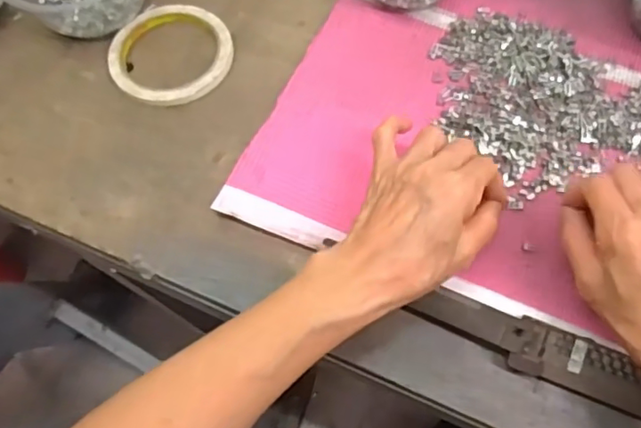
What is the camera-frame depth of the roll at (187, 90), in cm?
48.0
